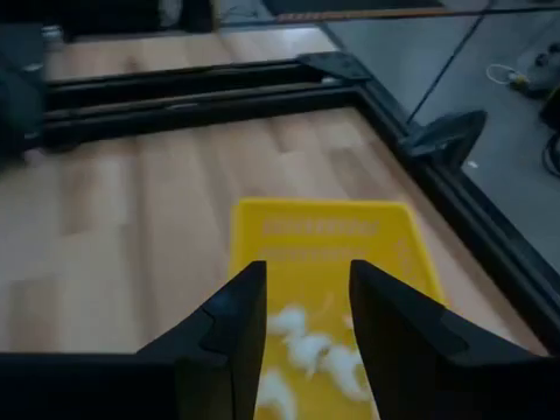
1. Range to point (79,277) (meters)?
0.247 meters.
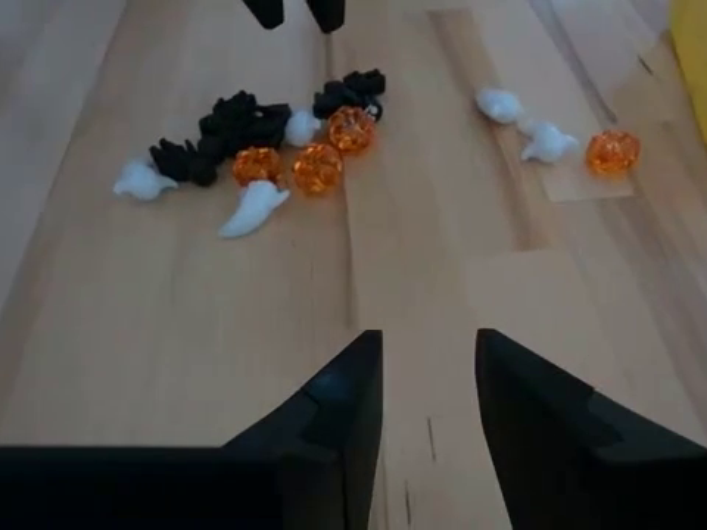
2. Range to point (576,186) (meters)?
0.218 meters.
